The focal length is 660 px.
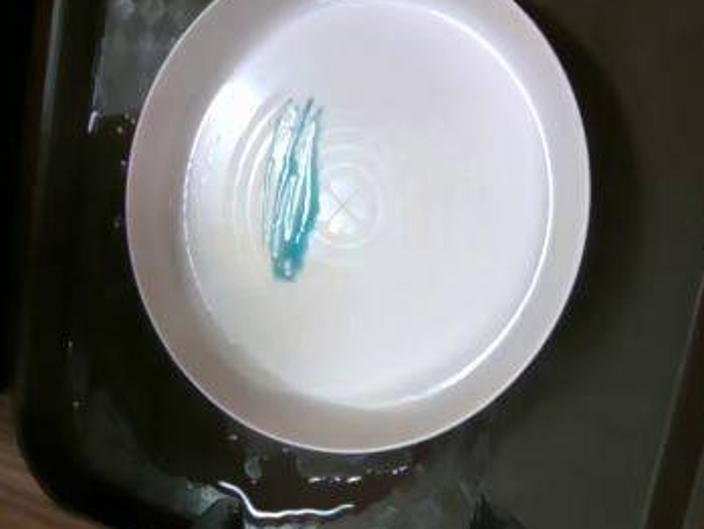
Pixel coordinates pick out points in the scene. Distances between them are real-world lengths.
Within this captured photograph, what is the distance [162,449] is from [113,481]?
3.6cm

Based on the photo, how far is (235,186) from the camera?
0.913ft

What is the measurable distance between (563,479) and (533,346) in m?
0.052

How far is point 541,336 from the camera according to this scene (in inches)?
8.54

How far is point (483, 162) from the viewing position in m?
0.236

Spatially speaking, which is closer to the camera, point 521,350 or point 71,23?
point 521,350

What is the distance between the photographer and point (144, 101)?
0.303 meters

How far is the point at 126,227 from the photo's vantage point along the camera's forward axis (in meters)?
0.280

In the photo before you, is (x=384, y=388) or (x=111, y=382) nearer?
(x=384, y=388)

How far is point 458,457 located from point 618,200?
0.357 feet

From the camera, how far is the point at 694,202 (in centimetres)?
21.1

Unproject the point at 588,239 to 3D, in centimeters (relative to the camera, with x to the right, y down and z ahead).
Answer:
(8.1, -0.9, 22.4)

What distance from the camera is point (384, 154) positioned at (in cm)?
25.2

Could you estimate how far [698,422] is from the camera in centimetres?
21.0

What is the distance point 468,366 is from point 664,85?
115 mm

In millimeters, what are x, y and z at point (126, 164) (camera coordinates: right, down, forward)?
(-105, -46, 308)

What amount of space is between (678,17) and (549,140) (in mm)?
55

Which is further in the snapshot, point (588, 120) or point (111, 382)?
point (111, 382)

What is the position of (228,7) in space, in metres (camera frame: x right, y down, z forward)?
(-0.048, -0.101, 0.262)

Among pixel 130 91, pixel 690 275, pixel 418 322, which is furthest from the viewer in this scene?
pixel 130 91

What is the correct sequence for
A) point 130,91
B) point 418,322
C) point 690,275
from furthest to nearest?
point 130,91 → point 418,322 → point 690,275

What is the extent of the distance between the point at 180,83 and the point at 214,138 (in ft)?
0.084

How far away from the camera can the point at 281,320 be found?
0.889 ft
